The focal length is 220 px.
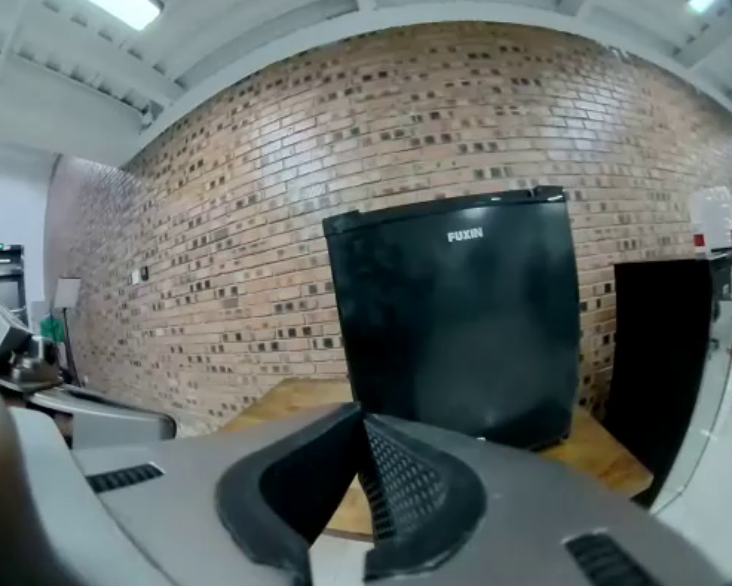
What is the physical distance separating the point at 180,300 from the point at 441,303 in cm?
148.3

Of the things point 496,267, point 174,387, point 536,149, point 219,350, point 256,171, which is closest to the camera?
point 496,267

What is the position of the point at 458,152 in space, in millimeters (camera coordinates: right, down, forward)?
(391, -590, 816)

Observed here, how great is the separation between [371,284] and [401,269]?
49mm

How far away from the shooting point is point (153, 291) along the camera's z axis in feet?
3.858

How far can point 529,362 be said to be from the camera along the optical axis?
313 millimetres

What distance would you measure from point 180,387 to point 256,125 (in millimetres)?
1734

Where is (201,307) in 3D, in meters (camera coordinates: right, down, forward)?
(-0.939, 0.087, 1.098)

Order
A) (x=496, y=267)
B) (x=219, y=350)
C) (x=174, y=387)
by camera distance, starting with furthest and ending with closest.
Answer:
(x=174, y=387) > (x=219, y=350) > (x=496, y=267)

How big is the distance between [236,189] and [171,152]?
798mm

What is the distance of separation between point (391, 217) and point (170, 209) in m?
1.562

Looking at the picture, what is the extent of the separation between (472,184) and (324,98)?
0.821 metres

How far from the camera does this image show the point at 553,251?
0.981ft

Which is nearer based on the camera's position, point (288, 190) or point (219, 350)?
point (288, 190)

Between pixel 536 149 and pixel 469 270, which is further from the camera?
pixel 536 149

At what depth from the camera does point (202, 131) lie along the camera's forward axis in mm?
1015

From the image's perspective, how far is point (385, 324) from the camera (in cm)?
33.7

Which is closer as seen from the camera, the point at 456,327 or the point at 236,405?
the point at 456,327

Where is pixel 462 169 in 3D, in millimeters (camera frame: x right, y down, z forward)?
(402, -507, 821)

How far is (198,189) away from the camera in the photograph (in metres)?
1.043

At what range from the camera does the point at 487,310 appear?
314 millimetres

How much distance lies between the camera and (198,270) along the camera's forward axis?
3.549ft

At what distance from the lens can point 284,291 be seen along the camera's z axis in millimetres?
996
